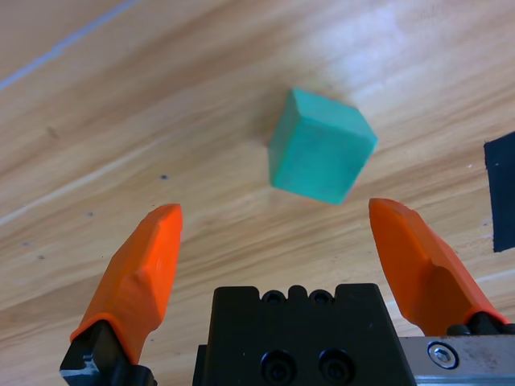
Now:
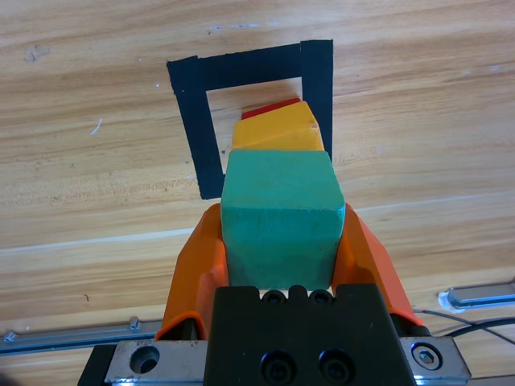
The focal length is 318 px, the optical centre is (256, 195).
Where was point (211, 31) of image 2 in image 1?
out of view
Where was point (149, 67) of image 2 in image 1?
[464, 153]
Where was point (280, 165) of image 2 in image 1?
out of view
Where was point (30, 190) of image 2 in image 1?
[323, 279]
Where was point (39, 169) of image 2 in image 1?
[335, 261]
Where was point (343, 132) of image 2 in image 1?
out of view
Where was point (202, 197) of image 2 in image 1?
[494, 250]
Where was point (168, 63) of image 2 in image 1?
[486, 143]
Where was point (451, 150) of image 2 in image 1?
out of view
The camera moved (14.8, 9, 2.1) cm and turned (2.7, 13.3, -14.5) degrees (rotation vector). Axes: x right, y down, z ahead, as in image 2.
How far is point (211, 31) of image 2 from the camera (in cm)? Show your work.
Match in image 1: out of view, so can't triangulate
Depth by eye ≈ 18.6 cm
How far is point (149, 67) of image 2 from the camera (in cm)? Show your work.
Match in image 1: (464, 153)
Lens distortion: small
Without the rotation = (464, 153) rotated by (-2.7, -13.3, 14.5) degrees = (373, 211)
Disparity in x = 373 − 149 = 224 px
Pixels from centre = 373 − 256 = 117 px
Depth = (focal length × move right − pixels from centre × move ahead) / disparity = (318 × 14.8 − 117 × 2.1) / 224 = (4706.4 − 245.7) / 224 = 4460.7 / 224 = 19.9 cm
